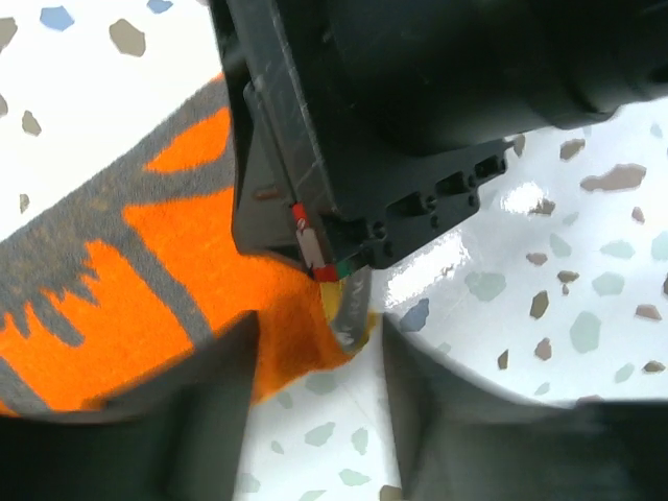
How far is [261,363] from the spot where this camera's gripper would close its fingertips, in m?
0.06

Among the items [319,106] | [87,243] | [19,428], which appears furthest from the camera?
[87,243]

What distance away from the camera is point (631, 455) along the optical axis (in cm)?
3.1

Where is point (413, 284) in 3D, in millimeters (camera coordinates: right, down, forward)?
(35, 15, 196)

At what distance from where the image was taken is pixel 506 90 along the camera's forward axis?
0.07 metres

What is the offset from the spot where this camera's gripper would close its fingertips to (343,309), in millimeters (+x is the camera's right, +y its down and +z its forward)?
(9, -1, 24)

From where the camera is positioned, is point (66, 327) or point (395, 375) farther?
point (66, 327)

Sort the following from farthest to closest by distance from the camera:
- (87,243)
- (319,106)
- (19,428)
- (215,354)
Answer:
(87,243)
(215,354)
(319,106)
(19,428)

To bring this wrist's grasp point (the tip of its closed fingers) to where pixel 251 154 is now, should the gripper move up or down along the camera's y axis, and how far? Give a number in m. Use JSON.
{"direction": "up", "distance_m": 0.059}

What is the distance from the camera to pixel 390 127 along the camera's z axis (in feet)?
0.28

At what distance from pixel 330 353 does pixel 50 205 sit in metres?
0.15

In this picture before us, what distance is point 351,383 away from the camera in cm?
20.1

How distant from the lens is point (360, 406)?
0.664 ft

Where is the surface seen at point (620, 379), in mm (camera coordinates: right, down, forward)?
(140, 63, 202)

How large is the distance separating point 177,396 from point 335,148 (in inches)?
2.23

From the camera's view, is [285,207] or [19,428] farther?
[285,207]

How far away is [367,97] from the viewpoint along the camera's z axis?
8.0cm

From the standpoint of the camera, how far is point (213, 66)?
0.606 feet

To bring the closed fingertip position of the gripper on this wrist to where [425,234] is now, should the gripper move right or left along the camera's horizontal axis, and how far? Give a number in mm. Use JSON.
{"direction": "right", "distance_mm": 31}

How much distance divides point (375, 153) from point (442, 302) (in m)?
0.12

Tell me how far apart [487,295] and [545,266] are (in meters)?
0.03

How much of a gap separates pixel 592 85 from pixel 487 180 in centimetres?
6.9

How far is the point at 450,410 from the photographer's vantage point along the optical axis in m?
0.07

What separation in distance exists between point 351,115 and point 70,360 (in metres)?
0.18

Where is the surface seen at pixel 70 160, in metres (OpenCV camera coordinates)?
(-0.127, -0.044, 0.189)

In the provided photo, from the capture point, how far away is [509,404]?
7.2 cm

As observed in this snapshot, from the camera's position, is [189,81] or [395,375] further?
[189,81]
